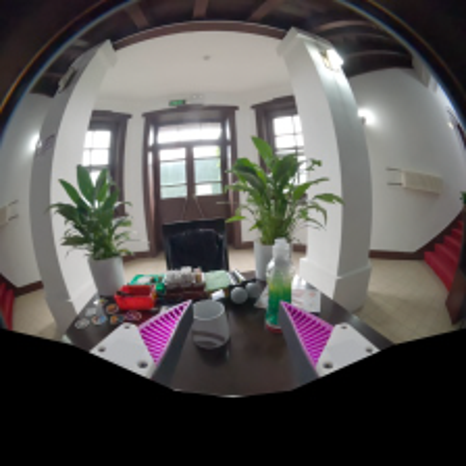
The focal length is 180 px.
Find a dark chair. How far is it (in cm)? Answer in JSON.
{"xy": [196, 248], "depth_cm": 106.2}
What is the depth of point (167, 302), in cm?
54.4
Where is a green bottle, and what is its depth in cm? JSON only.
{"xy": [273, 304], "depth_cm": 39.8}
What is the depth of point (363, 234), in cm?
116.1
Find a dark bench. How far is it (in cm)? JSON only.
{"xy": [250, 371], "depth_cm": 27.8}
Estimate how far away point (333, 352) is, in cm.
6.3
